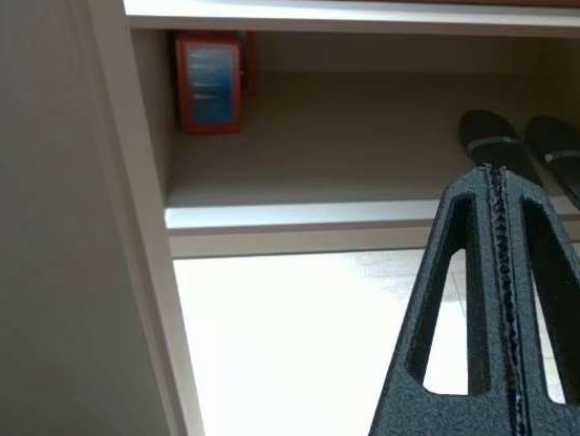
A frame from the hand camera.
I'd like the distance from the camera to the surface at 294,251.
1168 millimeters

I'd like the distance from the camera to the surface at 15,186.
592 millimeters

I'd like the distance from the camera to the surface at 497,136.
1250 millimeters

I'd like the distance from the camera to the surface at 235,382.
979 millimeters

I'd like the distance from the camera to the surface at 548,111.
1332 millimeters

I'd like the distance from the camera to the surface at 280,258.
1141 millimeters

